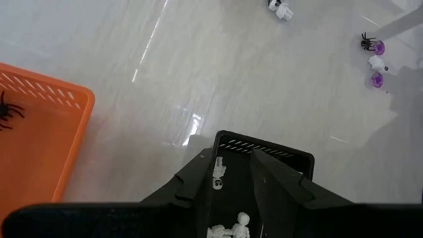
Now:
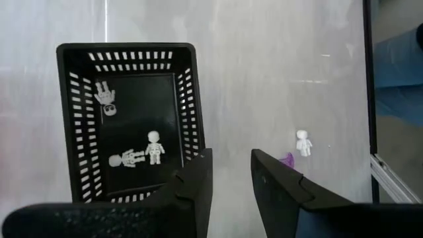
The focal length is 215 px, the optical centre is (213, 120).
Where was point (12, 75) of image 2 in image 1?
[148, 128]
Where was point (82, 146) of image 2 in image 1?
hidden
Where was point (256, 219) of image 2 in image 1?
out of view
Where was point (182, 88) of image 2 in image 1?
hidden
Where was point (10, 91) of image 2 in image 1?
[142, 142]
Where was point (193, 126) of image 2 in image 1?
hidden
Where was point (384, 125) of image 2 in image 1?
out of view
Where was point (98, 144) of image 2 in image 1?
hidden
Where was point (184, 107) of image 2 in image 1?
hidden
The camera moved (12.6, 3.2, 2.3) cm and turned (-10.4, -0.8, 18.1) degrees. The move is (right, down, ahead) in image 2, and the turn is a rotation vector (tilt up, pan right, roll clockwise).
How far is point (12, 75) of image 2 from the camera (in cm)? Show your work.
Same point in image 1: (148, 128)
Lens distortion: small
Corrected for the turn = (148, 128) rotated by (10.4, 0.8, -18.1) degrees = (151, 109)
Disparity in x = 151 - 12 = 139 px
Pixels from centre = 151 - 213 = -62 px
Depth = (focal length * move right - pixels from centre * move ahead) / disparity = (215 * 12.6 - (-62) * 2.3) / 139 = (2709 - (-142.6)) / 139 = 2851.6 / 139 = 20.5 cm
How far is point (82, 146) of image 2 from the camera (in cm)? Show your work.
Same point in image 1: hidden, so can't triangulate
Depth by eye ≈ 18.3 cm
